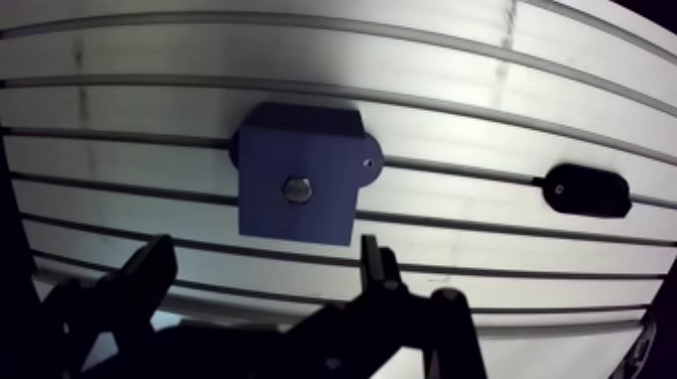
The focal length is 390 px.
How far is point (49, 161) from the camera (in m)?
0.30
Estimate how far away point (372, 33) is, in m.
0.26
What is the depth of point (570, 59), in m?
0.26
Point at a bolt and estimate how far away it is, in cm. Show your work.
Pixel: (297, 188)
Edges: (282, 190), (312, 190)
Apparent size = 312 - 282 = 30 px
True size: about 1.8 cm
Depth = focal length * true size / apparent size = 390 * 1.8 / 30 = 23.4 cm
